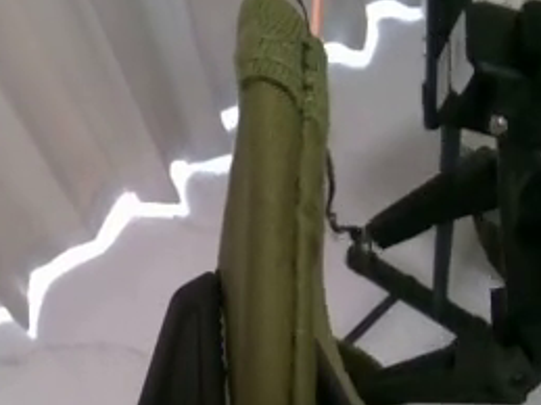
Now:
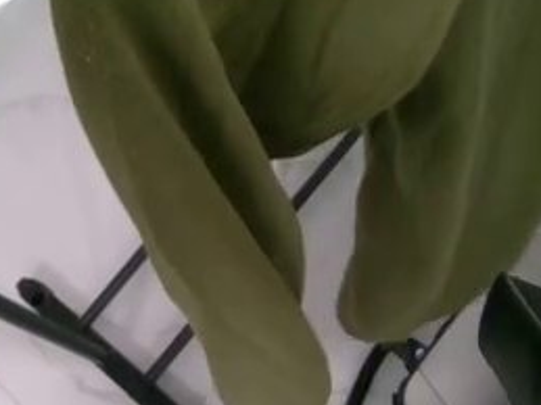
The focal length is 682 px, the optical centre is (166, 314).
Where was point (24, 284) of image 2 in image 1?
out of view
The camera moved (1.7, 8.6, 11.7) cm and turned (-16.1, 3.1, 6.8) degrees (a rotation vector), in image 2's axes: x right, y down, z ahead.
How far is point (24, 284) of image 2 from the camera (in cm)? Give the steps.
Same point in image 1: out of view, so can't triangulate
Depth ≈ 108.8 cm
